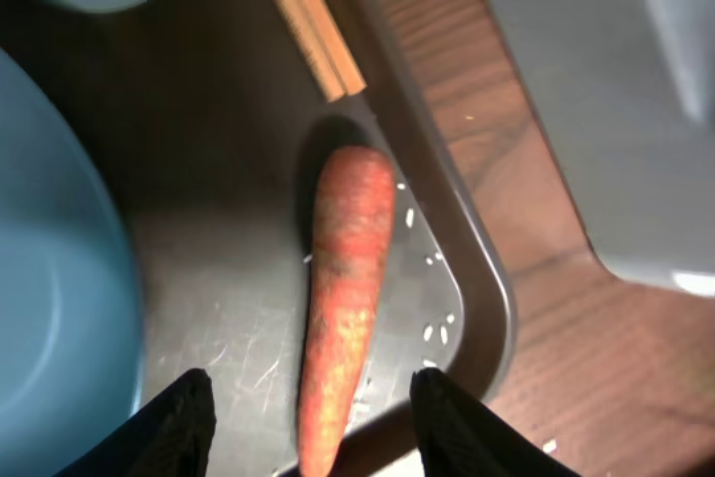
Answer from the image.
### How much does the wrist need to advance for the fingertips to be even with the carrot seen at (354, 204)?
0.059 m more.

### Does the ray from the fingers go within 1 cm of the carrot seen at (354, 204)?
no

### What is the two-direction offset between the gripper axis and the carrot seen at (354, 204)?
It's 0.015 m to the right and 0.021 m up in the gripper's frame.

